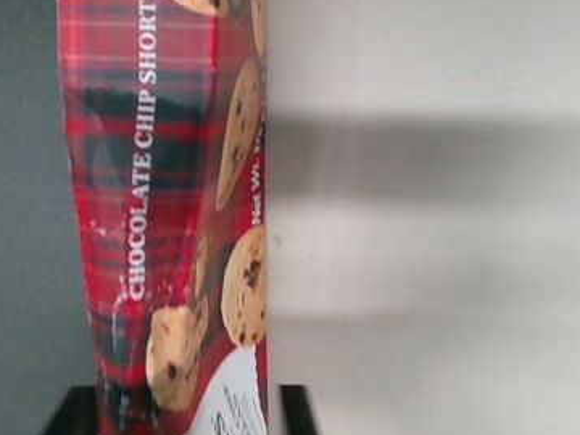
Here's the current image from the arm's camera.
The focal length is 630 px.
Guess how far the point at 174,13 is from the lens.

123mm

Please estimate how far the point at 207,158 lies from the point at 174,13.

30mm

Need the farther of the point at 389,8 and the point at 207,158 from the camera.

the point at 389,8

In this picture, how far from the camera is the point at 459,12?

227mm

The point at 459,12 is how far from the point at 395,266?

96mm

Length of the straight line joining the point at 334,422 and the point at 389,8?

163mm

